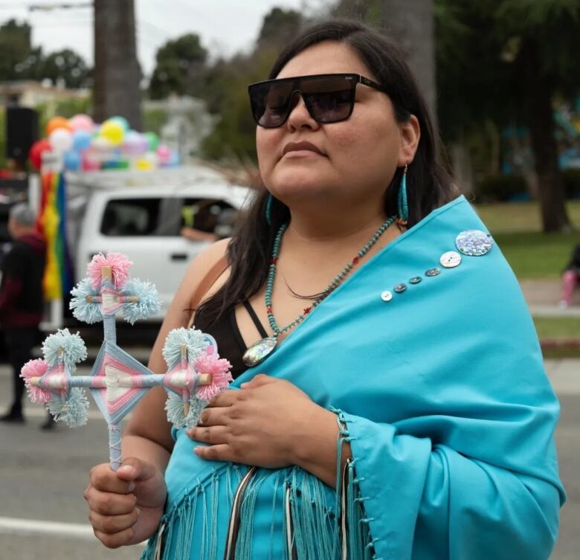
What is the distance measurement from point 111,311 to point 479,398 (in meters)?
0.63

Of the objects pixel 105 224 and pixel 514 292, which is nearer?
pixel 514 292

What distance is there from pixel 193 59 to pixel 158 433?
69540 millimetres

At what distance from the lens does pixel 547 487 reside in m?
1.66

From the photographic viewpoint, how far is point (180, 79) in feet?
234

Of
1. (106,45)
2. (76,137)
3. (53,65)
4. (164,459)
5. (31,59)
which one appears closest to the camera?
(164,459)

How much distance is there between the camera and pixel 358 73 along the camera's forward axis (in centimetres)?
187

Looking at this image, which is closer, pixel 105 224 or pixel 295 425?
pixel 295 425

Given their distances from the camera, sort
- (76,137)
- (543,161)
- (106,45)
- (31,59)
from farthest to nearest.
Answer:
(31,59), (543,161), (106,45), (76,137)

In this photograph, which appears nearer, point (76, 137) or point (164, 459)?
point (164, 459)

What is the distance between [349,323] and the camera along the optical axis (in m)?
1.73

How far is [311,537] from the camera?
5.46 feet

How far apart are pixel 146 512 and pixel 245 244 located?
0.60m

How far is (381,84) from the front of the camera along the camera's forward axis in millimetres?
1879

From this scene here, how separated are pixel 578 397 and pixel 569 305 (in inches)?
216

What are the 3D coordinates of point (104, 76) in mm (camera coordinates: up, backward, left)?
(3264, -15562, 2983)

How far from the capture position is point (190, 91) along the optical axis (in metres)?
67.4

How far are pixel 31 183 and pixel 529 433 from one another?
33.9ft

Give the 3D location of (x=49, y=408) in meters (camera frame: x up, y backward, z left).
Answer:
(-0.22, -1.63, 0.41)

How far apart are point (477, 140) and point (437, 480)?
45689 millimetres

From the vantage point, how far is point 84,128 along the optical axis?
12.0 meters

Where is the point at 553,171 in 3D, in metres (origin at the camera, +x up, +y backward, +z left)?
(2.91, -25.94, -7.06)

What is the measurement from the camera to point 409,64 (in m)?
2.01
